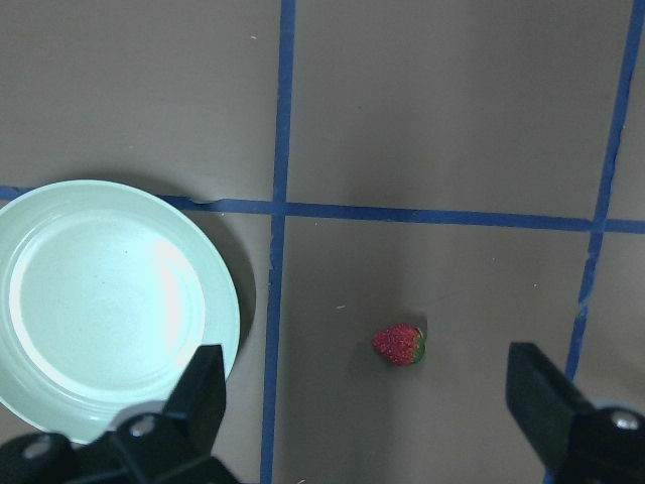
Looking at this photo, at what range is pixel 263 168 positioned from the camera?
0.334m

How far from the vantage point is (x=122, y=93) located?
0.321 metres

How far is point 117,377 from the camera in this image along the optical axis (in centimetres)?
35.7

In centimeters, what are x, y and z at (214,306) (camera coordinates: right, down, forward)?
(-8.4, 4.8, 34.1)

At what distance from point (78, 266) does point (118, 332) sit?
5.6 centimetres

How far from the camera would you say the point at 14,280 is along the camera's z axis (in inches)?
13.24

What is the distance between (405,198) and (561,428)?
0.246 meters

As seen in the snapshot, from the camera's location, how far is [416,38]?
12.53 inches

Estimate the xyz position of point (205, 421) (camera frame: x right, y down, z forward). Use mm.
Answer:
(-31, 46, 118)

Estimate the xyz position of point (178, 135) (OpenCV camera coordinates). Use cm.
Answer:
(-10.5, -7.3, 32.8)

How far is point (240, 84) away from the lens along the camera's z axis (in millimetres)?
321

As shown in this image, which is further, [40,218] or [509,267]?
[509,267]

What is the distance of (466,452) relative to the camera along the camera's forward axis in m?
0.391

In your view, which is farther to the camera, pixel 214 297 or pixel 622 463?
pixel 214 297

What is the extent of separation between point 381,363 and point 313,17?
0.257 m

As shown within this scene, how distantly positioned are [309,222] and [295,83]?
97 mm

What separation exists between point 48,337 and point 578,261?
401 millimetres

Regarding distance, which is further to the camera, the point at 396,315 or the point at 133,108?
the point at 396,315

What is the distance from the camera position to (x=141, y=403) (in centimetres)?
35.9

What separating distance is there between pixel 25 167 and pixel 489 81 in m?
0.329

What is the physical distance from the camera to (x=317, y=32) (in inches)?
12.43
